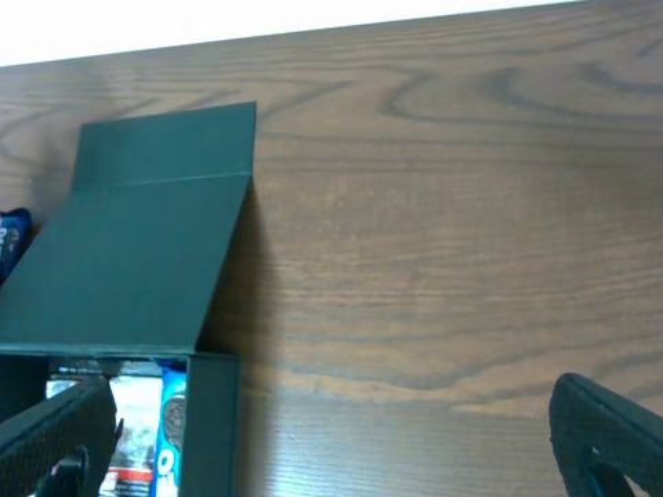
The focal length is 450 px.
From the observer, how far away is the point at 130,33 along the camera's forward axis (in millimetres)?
479

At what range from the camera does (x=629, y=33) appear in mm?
378

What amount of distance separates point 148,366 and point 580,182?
38.0cm

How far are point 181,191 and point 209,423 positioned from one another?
0.212 meters

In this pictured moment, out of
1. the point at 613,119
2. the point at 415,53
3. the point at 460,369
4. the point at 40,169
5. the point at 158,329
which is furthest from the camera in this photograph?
the point at 40,169

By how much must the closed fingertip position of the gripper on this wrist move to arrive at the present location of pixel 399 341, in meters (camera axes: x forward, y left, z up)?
(0.257, -0.055, -0.039)

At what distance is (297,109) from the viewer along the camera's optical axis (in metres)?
0.428

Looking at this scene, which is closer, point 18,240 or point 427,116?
point 427,116

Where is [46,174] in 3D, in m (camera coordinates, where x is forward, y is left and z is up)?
(0.472, 0.305, 0.079)

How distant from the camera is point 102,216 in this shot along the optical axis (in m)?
0.417

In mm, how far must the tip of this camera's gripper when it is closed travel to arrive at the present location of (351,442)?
271

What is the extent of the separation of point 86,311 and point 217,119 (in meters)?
0.217

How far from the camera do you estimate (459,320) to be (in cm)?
34.7

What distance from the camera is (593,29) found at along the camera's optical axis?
15.20 inches

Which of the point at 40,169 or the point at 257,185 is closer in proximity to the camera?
the point at 257,185

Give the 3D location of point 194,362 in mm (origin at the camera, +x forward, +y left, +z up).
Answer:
(306, 94, -78)

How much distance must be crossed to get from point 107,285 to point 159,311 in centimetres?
6.3

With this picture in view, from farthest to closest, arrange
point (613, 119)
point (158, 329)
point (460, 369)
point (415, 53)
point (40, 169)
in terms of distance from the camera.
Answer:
point (40, 169) > point (415, 53) > point (613, 119) > point (460, 369) > point (158, 329)

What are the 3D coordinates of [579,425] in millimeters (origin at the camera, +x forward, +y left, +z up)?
(81, -45, -32)

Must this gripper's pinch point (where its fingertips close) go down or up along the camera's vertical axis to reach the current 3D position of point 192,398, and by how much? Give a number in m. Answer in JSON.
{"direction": "down", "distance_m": 0.067}

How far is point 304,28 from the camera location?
17.76 inches

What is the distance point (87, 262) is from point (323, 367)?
21.9cm

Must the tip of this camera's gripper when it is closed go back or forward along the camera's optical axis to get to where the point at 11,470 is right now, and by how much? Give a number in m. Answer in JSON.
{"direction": "back", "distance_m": 0.025}

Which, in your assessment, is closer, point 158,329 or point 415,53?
point 158,329

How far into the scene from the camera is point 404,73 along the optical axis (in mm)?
414

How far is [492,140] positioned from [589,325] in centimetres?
16.5

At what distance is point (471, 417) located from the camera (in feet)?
1.075
